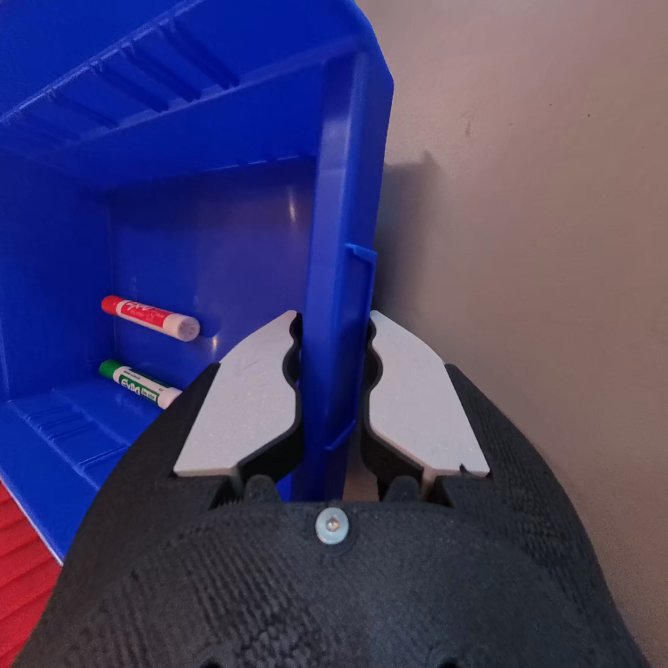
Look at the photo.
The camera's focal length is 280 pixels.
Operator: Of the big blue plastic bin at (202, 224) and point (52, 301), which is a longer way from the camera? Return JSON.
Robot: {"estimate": "point (52, 301)"}
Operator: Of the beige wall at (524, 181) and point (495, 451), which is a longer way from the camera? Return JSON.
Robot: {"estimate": "beige wall at (524, 181)"}
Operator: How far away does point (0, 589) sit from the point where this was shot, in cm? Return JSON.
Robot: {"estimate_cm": 31.4}
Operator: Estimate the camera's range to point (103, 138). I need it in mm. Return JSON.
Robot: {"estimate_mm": 172}
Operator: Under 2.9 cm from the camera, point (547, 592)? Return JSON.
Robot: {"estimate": false}
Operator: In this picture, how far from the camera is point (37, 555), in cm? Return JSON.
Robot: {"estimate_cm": 34.8}
